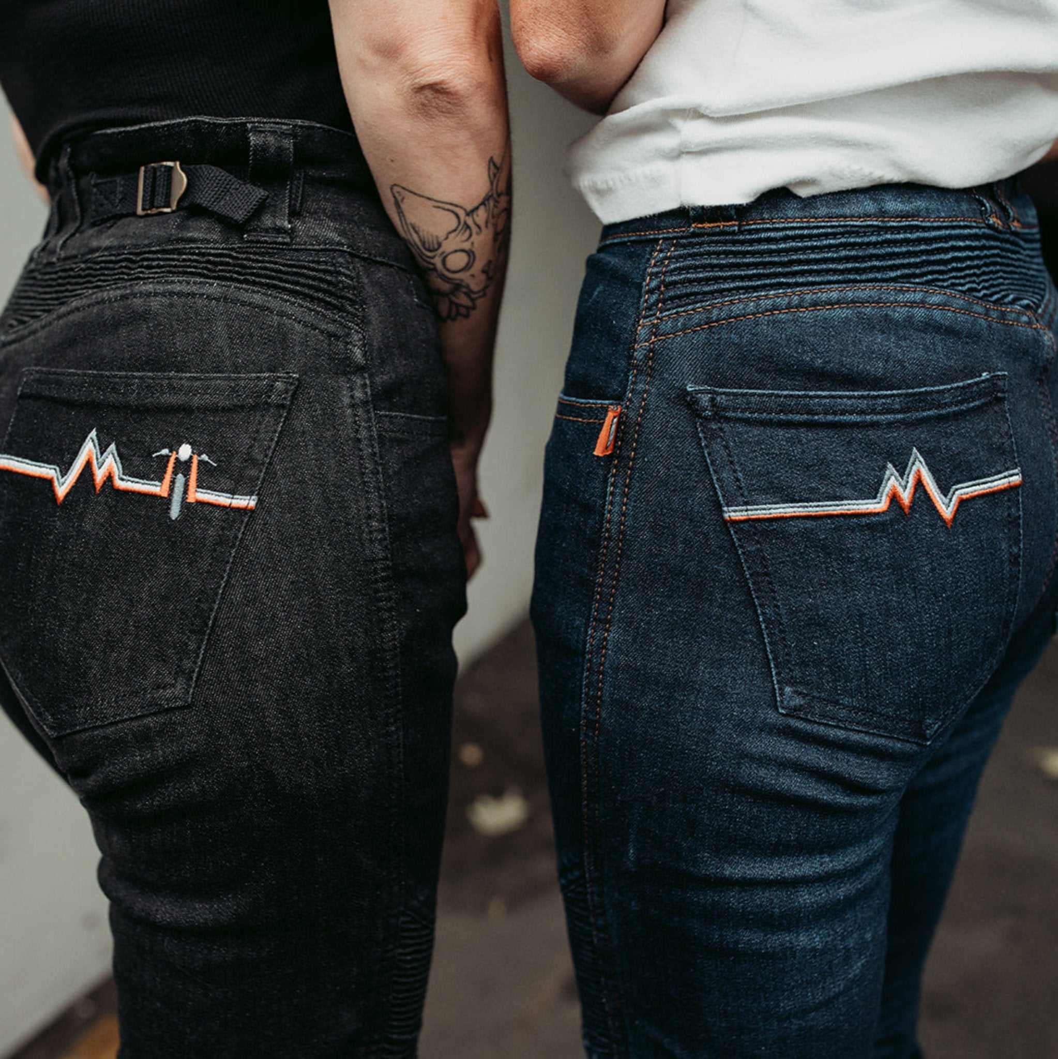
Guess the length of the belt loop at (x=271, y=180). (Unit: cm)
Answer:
5.5 cm.
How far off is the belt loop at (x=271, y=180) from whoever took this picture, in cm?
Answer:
68.2 cm.
